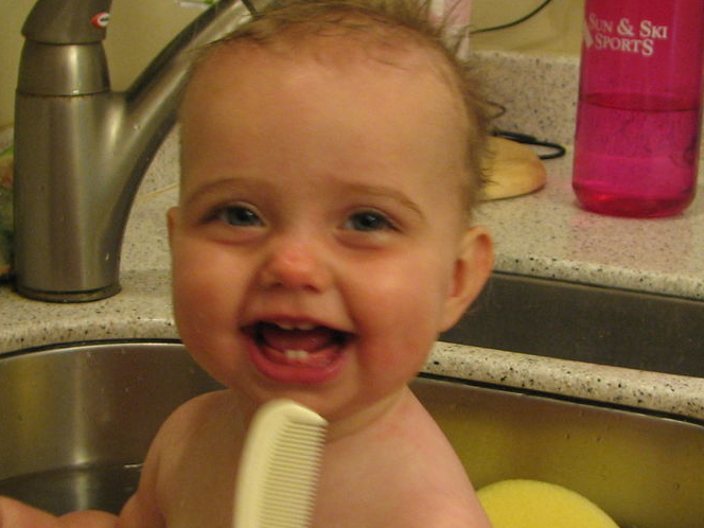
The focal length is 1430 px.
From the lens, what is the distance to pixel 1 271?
3.56 ft

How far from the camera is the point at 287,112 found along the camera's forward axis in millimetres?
683

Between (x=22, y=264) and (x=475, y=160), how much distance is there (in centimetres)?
44

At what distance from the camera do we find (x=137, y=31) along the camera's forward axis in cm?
132

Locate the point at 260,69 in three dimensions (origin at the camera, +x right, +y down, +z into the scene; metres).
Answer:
(-0.04, -0.09, 0.70)

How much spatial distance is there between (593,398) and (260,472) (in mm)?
426

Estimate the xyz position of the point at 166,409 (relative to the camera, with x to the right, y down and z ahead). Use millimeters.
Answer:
(-138, 109, 1065)

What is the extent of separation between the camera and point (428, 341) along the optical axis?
2.40 ft

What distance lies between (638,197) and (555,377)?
395 mm

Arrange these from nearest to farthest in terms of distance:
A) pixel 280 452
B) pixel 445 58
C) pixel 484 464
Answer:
pixel 280 452 → pixel 445 58 → pixel 484 464

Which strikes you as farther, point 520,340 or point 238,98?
point 520,340

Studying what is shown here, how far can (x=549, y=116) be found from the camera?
1588mm

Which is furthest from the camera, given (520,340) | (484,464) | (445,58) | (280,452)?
(520,340)

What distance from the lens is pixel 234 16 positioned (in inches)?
39.8

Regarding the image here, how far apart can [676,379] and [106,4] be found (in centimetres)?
48

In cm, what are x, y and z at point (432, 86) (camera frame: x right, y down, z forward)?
(4, -9, 72)

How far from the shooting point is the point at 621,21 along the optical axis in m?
1.33

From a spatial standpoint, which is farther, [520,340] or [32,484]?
[520,340]

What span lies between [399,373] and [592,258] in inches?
19.4

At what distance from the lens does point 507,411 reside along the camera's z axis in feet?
3.25

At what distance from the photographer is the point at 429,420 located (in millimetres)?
810

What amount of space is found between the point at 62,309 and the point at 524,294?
15.2 inches
